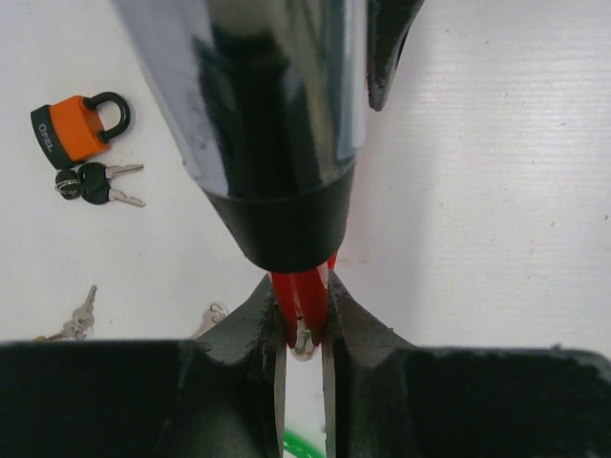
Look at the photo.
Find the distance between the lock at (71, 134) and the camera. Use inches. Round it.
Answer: 11
